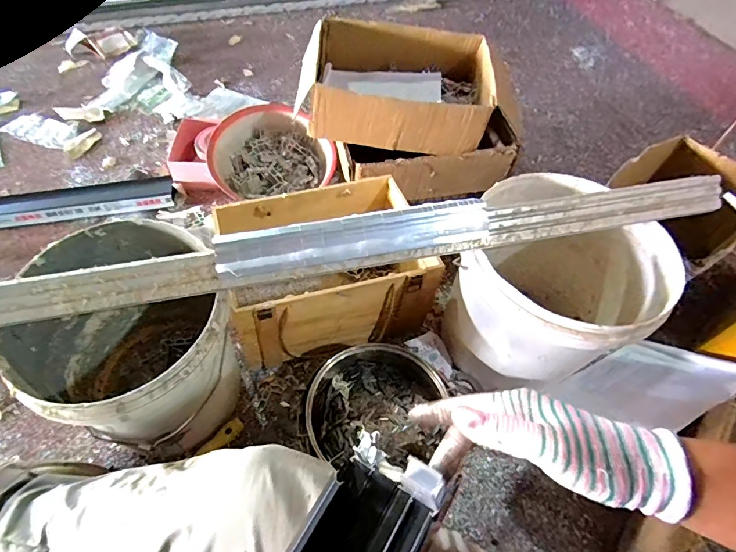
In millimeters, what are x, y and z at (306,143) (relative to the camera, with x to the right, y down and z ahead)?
(-159, -337, 1070)

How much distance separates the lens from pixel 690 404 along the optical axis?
734mm

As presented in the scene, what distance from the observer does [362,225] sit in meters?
0.565

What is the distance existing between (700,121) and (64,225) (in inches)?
76.04

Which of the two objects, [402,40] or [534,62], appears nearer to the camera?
[402,40]

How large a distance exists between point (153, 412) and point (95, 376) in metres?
0.311

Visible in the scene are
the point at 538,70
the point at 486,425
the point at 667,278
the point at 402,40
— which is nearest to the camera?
the point at 486,425

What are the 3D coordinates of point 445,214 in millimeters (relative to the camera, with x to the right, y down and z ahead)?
(101, -82, 584)

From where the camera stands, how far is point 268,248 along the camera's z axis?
1.762ft

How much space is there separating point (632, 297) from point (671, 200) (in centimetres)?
15.9

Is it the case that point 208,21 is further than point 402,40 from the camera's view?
Yes

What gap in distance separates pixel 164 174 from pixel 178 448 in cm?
78.2

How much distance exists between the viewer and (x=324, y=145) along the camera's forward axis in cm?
104.1

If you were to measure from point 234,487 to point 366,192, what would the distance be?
641mm

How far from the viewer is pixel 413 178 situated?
97.6 cm

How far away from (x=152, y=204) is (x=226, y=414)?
0.618m

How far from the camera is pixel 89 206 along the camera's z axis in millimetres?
1028

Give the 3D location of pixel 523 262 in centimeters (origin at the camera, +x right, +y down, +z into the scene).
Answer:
(31.5, -2.7, 92.2)

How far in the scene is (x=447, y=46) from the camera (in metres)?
1.045

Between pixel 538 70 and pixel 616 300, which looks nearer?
pixel 616 300

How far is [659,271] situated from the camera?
2.267ft

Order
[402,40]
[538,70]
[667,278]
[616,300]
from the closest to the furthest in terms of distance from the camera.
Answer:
[667,278] < [616,300] < [402,40] < [538,70]

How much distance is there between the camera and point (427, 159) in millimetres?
980
